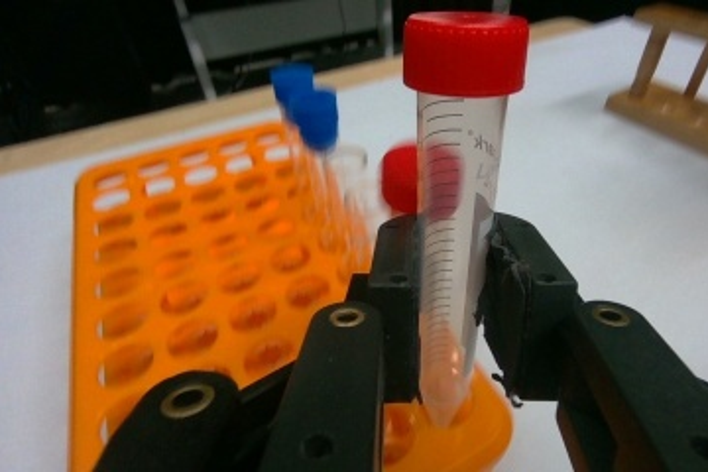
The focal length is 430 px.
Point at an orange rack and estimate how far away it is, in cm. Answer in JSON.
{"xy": [211, 264], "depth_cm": 18.7}
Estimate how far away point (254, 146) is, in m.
0.262
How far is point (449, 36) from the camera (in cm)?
7.1
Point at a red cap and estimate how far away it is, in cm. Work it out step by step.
Position in the image: (467, 46)
Endpoints: (404, 54), (526, 54)
Apparent span = 526 − 404 = 122 px
Actual span ≈ 2.2 cm
Distance = focal length × actual span / apparent span = 430 × 2.2 / 122 = 7.8 cm
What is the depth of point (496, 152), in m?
0.084
